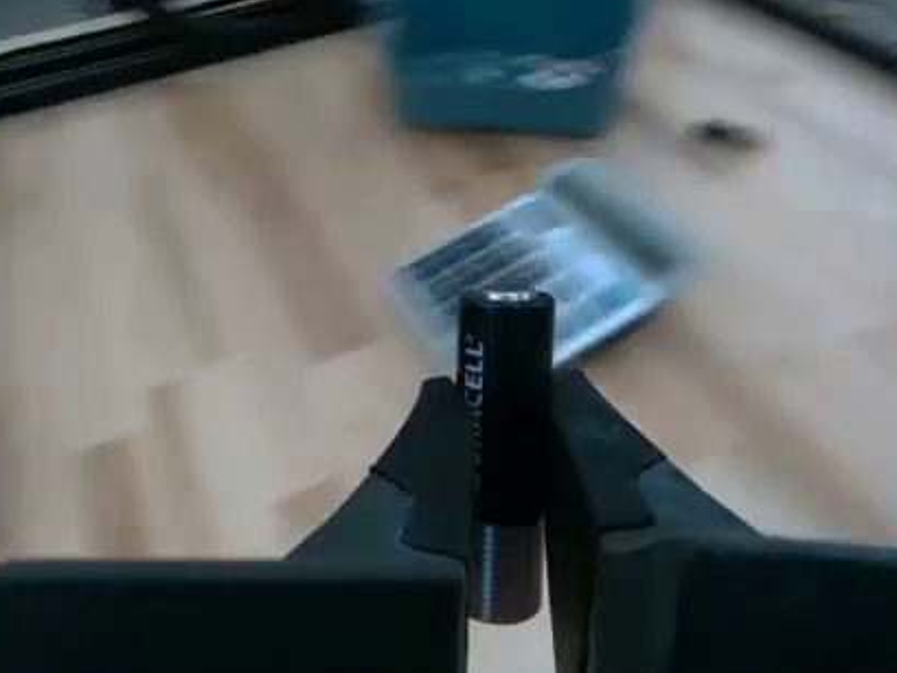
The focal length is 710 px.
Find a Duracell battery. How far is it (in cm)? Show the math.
Pixel: (505, 318)
Endpoints: (494, 621), (507, 292)
Size in the image = sqrt((507 - 494)^2 + (621 - 292)^2) = 329 px
True size: about 4.0 cm
Distance from the camera = focal length * true size / size in the image = 710 * 4.0 / 329 = 8.6 cm
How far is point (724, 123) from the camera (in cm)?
59.2
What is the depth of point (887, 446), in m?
0.35
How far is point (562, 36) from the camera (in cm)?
61.6
